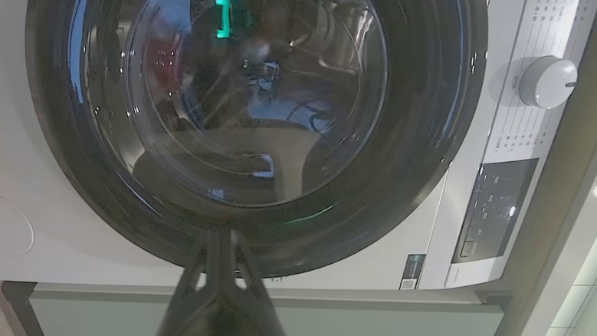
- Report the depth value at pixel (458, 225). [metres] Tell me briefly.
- Looking through the camera, pixel (458, 225) is about 0.55 m away.
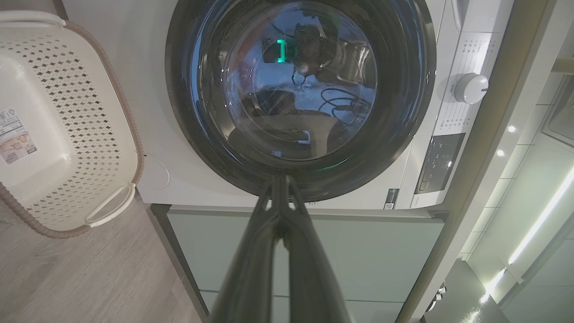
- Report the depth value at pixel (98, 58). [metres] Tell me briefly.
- Looking through the camera, pixel (98, 58) is about 0.36 m away.
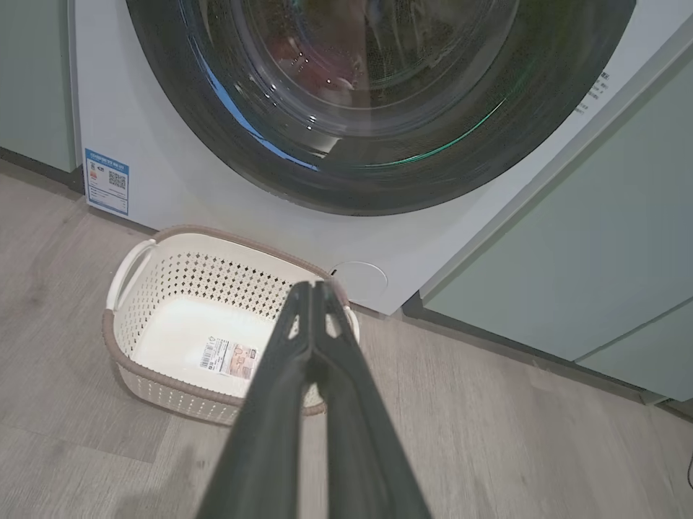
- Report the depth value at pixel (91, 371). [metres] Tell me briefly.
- Looking through the camera, pixel (91, 371) is about 0.46 m away.
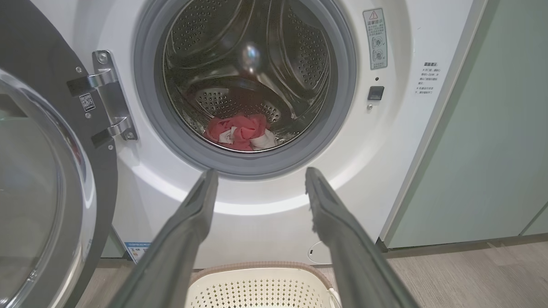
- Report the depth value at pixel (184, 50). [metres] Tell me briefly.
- Looking through the camera, pixel (184, 50) is about 0.54 m away.
